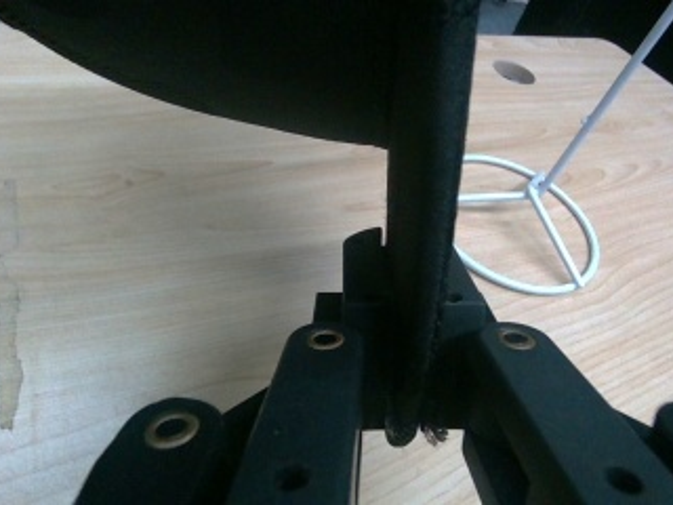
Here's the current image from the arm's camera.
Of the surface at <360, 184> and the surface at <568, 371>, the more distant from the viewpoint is the surface at <360, 184>.
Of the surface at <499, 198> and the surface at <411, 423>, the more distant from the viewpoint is the surface at <499, 198>.
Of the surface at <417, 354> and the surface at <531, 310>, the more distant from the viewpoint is the surface at <531, 310>.
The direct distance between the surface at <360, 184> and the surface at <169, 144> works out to 13.3cm.
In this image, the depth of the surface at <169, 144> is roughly 31.1cm.
